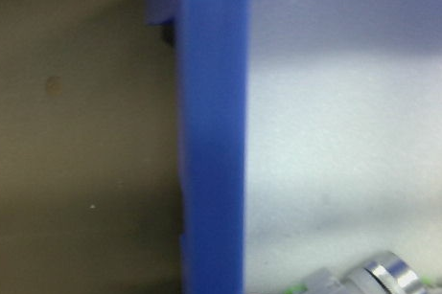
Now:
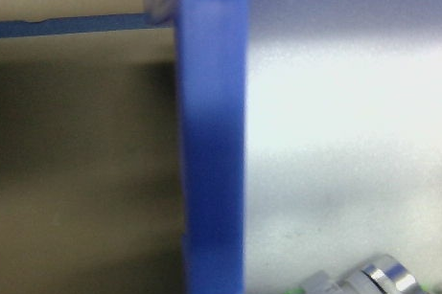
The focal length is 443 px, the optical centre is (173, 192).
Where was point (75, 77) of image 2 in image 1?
out of view
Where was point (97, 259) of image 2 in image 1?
out of view
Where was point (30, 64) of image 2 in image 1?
out of view
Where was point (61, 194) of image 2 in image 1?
out of view
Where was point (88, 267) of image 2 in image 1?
out of view
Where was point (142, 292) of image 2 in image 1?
out of view
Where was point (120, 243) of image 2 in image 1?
out of view
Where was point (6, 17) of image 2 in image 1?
out of view
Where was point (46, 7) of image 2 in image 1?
out of view
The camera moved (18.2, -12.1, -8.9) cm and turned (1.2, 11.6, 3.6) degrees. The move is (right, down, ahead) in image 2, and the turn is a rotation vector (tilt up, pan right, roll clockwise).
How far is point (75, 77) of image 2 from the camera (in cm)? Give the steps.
In image 1: out of view, so can't triangulate
Depth by eye ≈ 29.2 cm
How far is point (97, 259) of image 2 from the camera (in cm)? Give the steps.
In image 1: out of view, so can't triangulate
Depth by eye ≈ 33.2 cm
